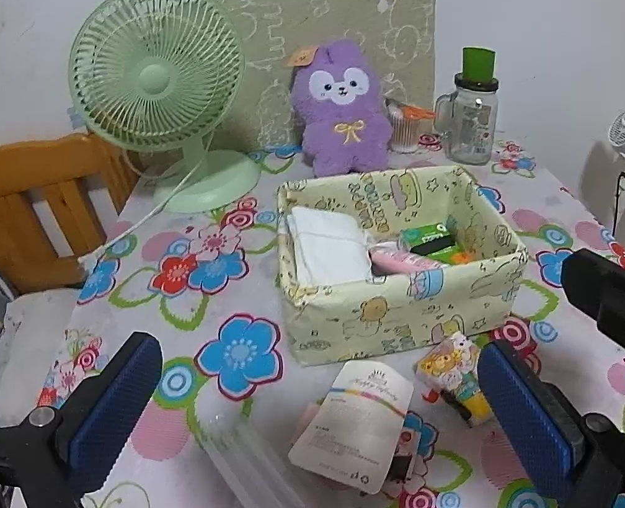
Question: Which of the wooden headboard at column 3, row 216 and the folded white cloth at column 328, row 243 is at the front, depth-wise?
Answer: The folded white cloth

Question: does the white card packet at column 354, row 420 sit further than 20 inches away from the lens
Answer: No

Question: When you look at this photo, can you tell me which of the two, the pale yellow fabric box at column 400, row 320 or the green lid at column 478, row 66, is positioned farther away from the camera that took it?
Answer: The green lid

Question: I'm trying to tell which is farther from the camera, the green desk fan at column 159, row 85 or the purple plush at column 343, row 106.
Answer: The purple plush

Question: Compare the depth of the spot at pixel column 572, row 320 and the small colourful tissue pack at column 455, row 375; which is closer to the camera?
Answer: The small colourful tissue pack at column 455, row 375

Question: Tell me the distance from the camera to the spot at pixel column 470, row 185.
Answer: 14.1 inches

